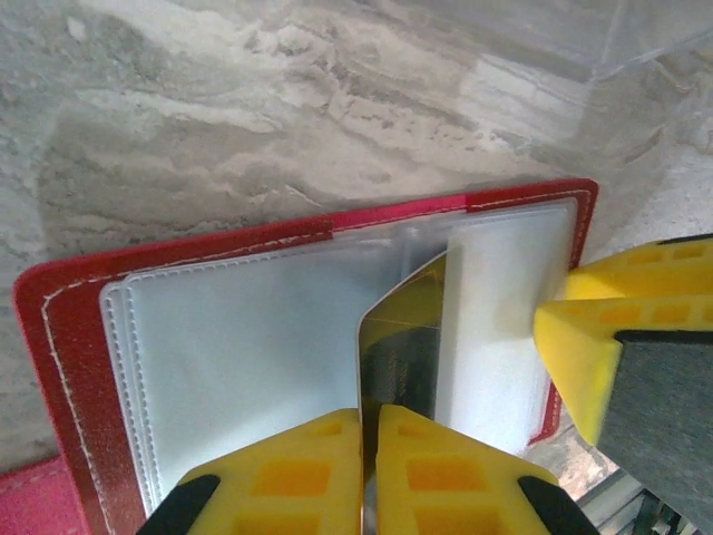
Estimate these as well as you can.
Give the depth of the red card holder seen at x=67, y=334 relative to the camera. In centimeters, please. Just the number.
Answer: 7.9
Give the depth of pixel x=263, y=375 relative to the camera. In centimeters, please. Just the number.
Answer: 10.4
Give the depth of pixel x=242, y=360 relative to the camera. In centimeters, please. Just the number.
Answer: 10.0
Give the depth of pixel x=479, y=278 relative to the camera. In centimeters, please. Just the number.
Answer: 12.7
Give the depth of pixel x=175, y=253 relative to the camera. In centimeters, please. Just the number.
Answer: 8.4
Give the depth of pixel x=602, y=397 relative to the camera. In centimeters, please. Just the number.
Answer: 11.2
